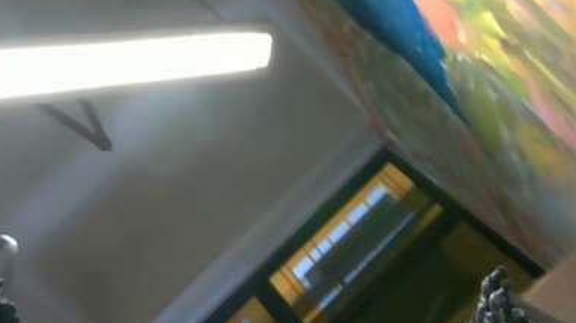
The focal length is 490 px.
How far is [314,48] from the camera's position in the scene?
8.170ft

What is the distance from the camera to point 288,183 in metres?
3.012

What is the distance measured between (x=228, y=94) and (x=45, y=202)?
1.005 metres

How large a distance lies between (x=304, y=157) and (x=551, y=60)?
2.022 m

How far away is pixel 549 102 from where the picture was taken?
3.612 ft

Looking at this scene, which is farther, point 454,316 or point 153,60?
point 454,316

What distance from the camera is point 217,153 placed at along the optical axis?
2582 millimetres

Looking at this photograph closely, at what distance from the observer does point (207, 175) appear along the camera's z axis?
8.628ft

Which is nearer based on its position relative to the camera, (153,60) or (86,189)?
(153,60)

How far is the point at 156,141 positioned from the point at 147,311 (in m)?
1.254

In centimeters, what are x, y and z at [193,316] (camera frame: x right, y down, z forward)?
(-63.7, 103.2, 325.9)

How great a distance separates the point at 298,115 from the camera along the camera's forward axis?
2.729 metres

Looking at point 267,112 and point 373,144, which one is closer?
point 267,112

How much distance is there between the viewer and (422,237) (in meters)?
2.932

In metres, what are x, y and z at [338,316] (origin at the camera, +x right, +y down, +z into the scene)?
(0.294, 0.924, 3.010)

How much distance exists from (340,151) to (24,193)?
5.998ft

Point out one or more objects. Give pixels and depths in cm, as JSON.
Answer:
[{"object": "lit tube light", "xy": [57, 68], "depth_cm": 134.3}, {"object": "colourful painted panel", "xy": [469, 0], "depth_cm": 103.9}]

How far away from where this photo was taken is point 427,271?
2853 millimetres
